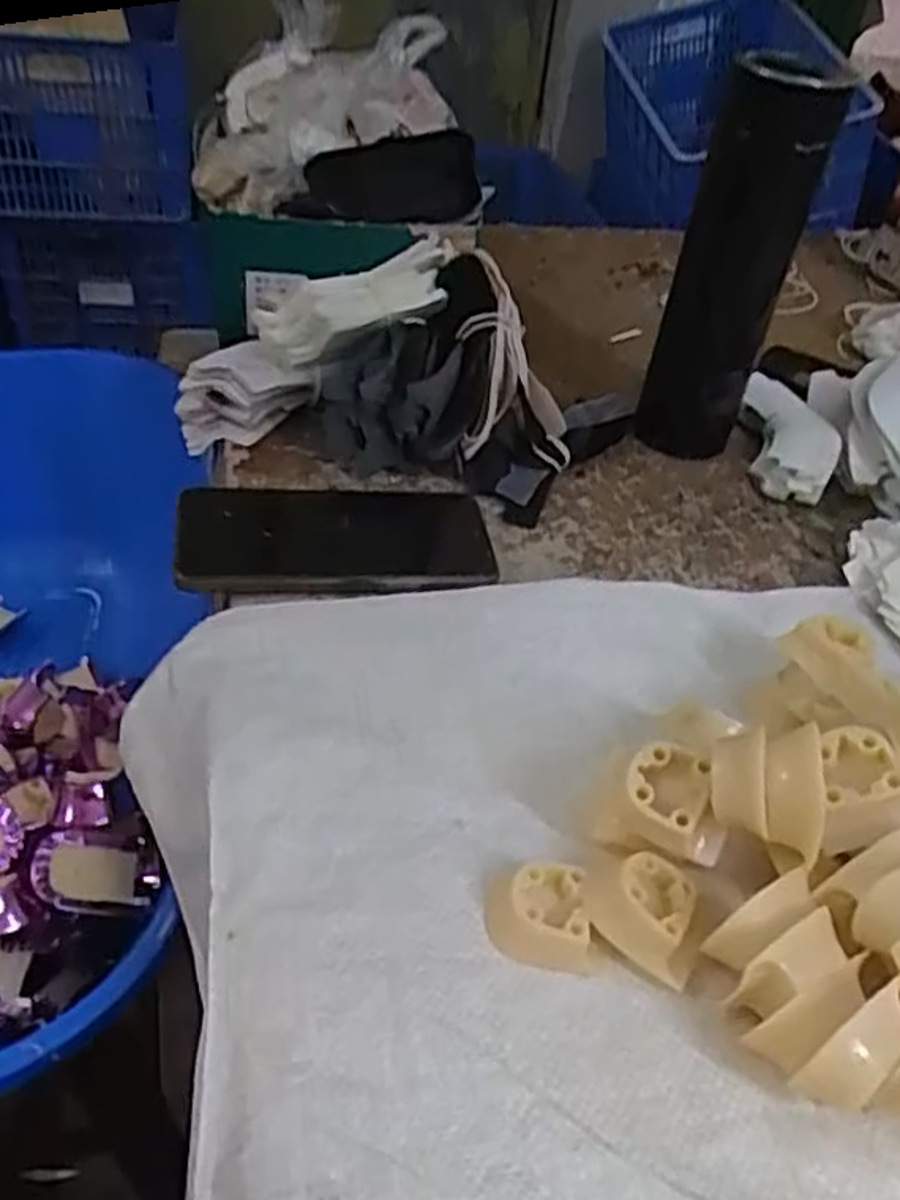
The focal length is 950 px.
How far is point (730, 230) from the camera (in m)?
0.54
